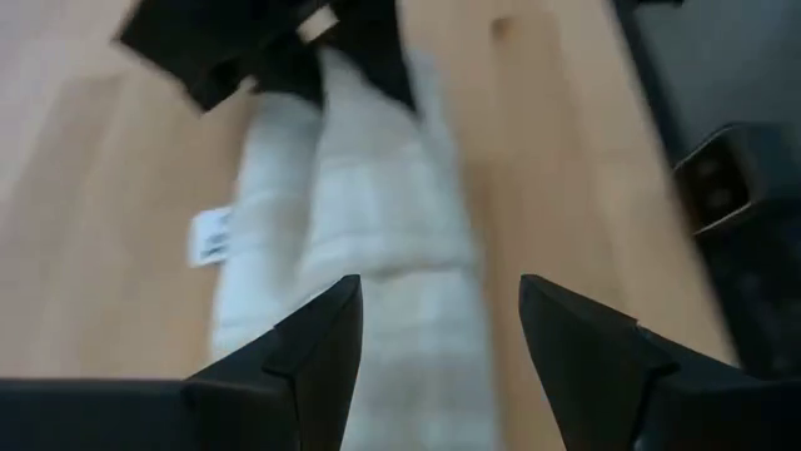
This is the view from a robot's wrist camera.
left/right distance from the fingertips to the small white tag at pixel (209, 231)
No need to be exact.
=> 13cm to the left
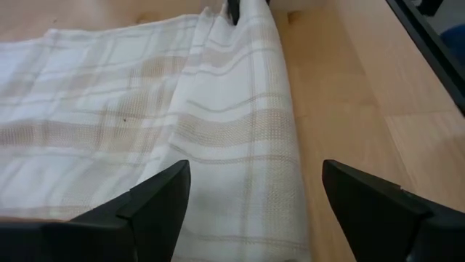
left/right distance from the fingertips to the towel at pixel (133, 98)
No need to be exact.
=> 9cm to the left
